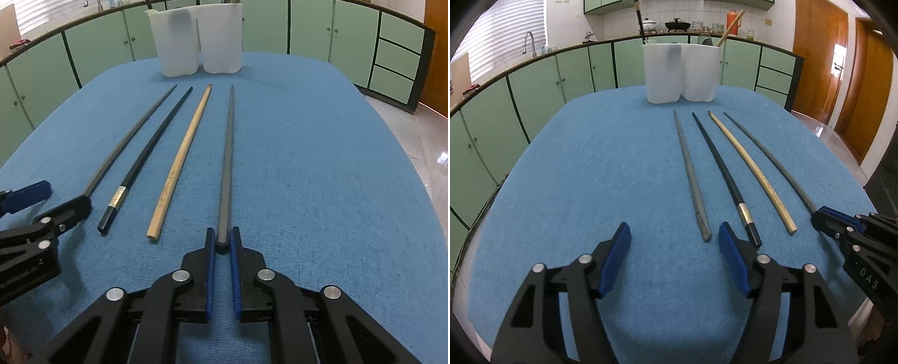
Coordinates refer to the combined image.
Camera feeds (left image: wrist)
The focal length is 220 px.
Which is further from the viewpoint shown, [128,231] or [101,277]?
[128,231]

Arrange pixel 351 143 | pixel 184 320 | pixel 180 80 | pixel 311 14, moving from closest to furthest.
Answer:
1. pixel 184 320
2. pixel 351 143
3. pixel 180 80
4. pixel 311 14

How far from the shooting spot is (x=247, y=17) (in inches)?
58.84

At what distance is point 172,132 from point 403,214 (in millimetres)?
228

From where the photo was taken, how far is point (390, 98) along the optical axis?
1258 millimetres

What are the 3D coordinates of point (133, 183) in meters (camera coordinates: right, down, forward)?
(-0.074, 0.002, 0.167)

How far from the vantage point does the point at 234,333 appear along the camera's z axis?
0.09 metres

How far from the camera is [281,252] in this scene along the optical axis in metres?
0.12

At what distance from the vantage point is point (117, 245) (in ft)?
0.42

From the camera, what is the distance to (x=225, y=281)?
109 mm

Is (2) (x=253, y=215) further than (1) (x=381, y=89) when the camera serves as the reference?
No

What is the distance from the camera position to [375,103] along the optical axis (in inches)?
51.05

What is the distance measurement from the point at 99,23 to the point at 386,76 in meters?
2.17

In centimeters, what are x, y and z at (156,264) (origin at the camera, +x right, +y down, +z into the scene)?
(-4.0, 5.0, 11.8)

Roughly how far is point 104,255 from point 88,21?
1614 mm

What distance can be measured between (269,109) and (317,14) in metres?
1.67

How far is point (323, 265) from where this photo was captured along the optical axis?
0.362ft
